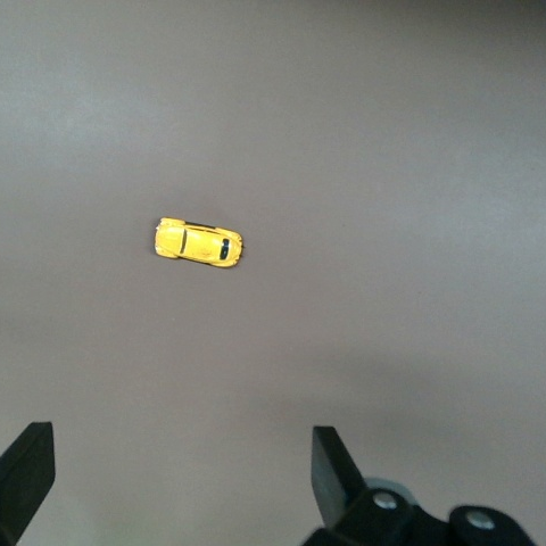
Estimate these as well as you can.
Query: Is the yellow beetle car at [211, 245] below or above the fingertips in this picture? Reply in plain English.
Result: The yellow beetle car at [211, 245] appears above the fingertips in the picture.
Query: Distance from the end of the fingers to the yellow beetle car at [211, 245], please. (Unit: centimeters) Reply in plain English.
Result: Looks like 37.3 centimetres.
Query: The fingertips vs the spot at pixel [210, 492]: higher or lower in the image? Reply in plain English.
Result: The fingertips are higher in the image.
